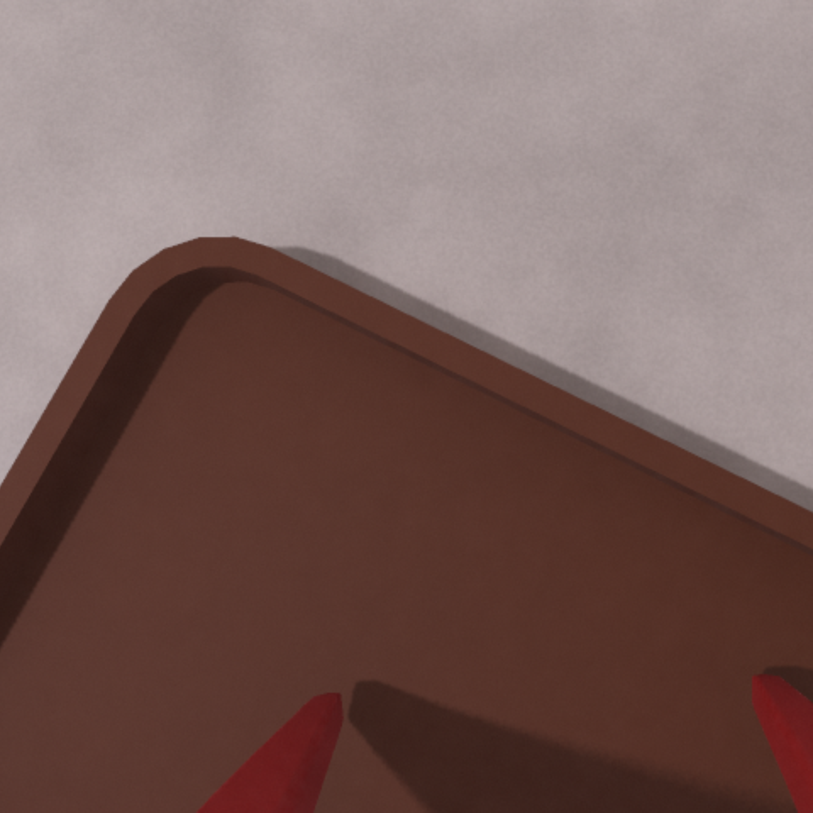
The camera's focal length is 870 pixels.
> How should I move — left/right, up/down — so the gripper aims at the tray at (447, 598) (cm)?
Left 1.6 centimeters / up 1.2 centimeters
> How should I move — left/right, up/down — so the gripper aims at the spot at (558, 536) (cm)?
Right 0.2 centimeters / up 2.2 centimeters
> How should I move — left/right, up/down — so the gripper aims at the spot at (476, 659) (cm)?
Left 1.1 centimeters / up 0.3 centimeters
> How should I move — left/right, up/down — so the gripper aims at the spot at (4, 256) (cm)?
Left 9.9 centimeters / up 6.6 centimeters
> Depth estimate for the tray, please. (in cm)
14.4 centimeters
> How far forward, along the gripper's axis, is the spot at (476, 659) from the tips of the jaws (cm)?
0.6 centimeters
